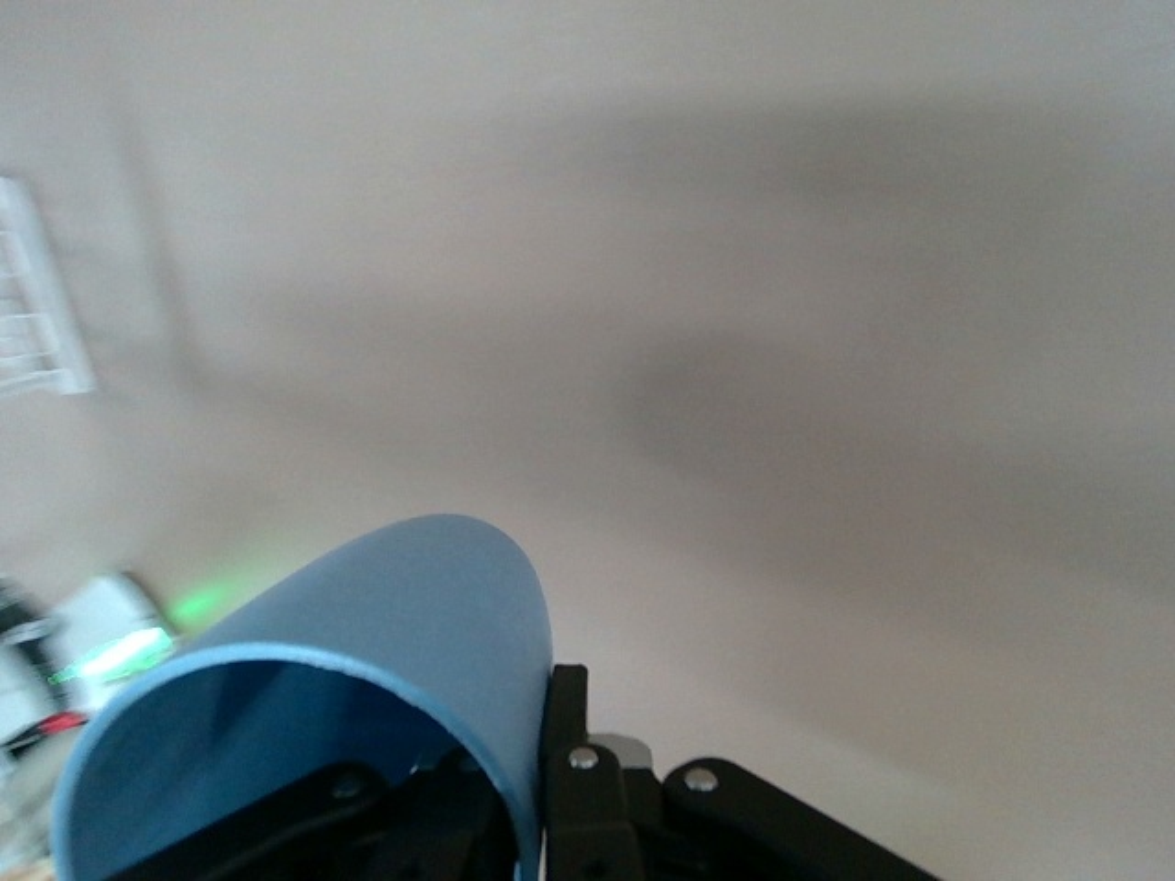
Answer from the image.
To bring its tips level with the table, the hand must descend 0.240 metres.
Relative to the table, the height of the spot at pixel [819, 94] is 0.000 metres.
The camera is 0.334 metres above the table.
